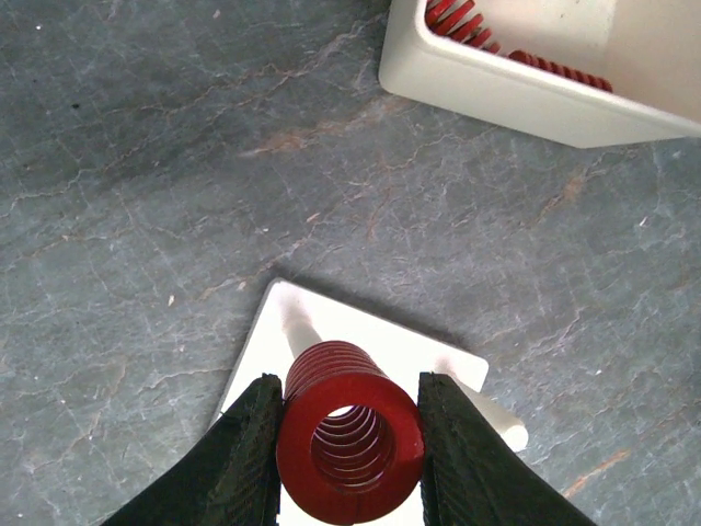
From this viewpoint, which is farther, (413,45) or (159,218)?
(159,218)

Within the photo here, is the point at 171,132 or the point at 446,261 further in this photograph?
the point at 446,261

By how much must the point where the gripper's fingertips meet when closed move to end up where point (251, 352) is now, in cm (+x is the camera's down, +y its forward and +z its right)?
(0.5, 9.9, -4.9)

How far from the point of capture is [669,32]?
206 millimetres

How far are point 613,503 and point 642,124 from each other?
230mm

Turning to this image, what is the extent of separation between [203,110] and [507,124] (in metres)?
0.158

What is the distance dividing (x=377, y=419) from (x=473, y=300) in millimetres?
155

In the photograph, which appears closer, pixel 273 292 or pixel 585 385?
pixel 273 292

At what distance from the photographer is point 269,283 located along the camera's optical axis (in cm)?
20.4

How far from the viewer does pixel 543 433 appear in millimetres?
252

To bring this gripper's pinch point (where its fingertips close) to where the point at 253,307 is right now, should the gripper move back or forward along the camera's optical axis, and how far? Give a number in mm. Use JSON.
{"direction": "forward", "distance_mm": 115}

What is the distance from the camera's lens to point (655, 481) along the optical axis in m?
0.274

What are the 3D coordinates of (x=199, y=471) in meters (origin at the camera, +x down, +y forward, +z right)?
(0.029, 0.061, -0.022)

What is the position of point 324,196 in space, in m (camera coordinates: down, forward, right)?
(-0.036, 0.216, -0.016)

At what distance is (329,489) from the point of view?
83 mm

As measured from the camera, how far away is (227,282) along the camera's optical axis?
8.14 inches

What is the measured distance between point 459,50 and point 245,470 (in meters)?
0.154

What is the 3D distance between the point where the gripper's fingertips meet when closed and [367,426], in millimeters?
5

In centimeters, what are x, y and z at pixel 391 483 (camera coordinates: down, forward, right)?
(4.3, 8.5, 0.7)

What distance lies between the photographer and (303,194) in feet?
0.701

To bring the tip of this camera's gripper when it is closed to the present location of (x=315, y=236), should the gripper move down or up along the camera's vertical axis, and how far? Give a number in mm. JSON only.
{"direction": "up", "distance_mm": 49}

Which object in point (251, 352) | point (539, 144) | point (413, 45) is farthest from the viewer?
point (539, 144)

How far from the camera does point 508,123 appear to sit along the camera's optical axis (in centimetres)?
22.9

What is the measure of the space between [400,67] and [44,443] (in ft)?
0.760

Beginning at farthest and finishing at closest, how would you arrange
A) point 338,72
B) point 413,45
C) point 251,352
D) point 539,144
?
point 539,144 > point 338,72 > point 251,352 > point 413,45

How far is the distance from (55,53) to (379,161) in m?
0.154

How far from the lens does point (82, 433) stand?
0.194m
